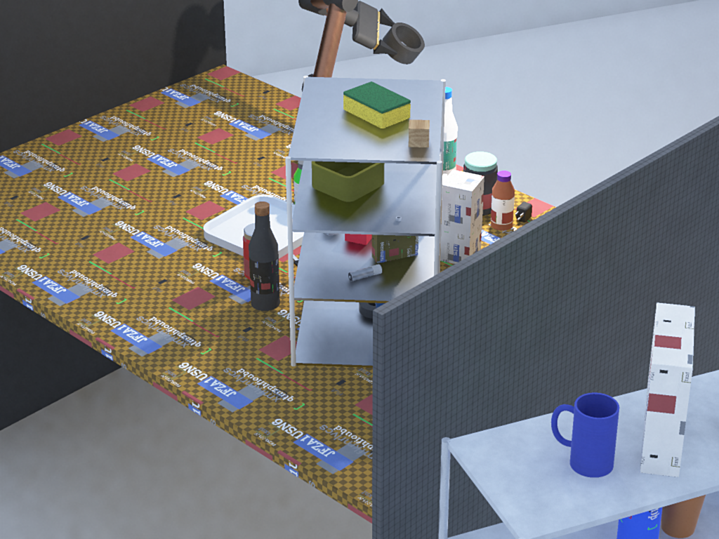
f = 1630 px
> Guess how far pixel (215,238) is from the lens.
about 3.55 m
> camera to the cube at (418,133) distance pls
about 2.94 m
> What is the distance between the camera and the bin at (347,178)?
about 3.07 m
> Guess how far the sponge at (376,104) is from the lens.
about 3.02 m
> Work out how far pixel (333,348) is from the camera's viewpoint.
about 3.20 m
> depth from camera for pixel (272,213)
about 3.67 m
> closer one? pixel (675,393) / pixel (512,217)
pixel (675,393)
